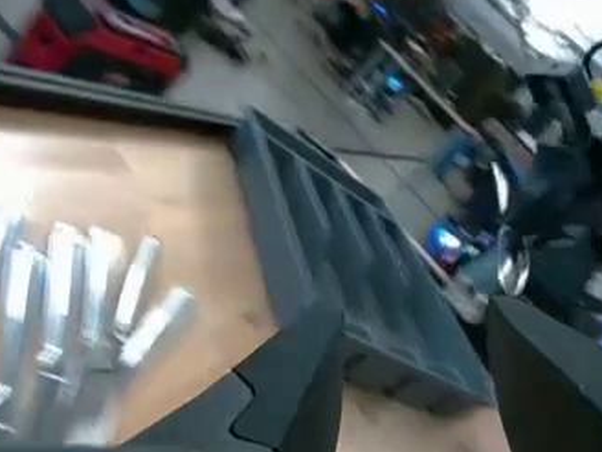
Query: Tell me how far into the scene the knives at <8, 305> sits, measured from the camera. (in meters) Reply in plain English.
Result: Estimated at 0.265 m.
Query: How far left or right of the fingertips is the knives at <8, 305> in meters? Reply in plain English.
Result: Should be 0.168 m to the left.
